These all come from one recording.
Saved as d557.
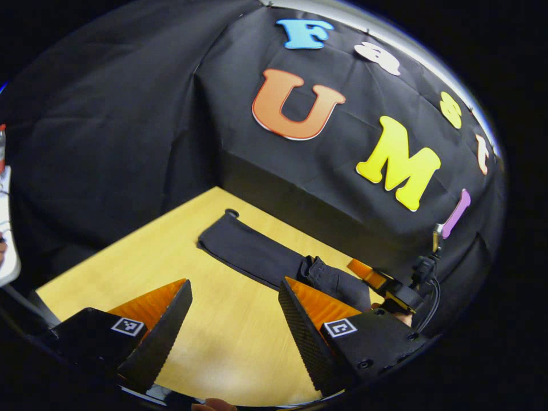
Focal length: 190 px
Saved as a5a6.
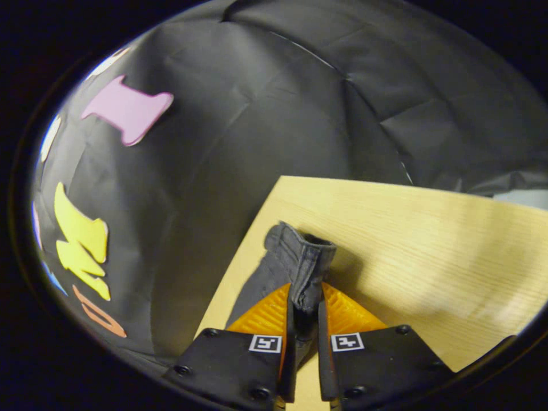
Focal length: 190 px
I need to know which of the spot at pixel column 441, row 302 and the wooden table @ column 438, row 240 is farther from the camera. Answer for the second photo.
the wooden table @ column 438, row 240
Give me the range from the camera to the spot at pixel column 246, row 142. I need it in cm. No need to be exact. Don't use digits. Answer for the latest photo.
forty-three centimetres
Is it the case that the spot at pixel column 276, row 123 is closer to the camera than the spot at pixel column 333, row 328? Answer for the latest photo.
no
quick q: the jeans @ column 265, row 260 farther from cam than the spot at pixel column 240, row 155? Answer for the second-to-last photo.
no
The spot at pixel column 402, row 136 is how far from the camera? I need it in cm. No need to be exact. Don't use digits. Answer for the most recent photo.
forty-nine centimetres
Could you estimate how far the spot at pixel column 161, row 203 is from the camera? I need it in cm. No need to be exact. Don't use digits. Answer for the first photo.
seventy-one centimetres
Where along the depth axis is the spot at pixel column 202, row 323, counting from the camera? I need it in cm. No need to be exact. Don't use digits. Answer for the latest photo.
forty-six centimetres
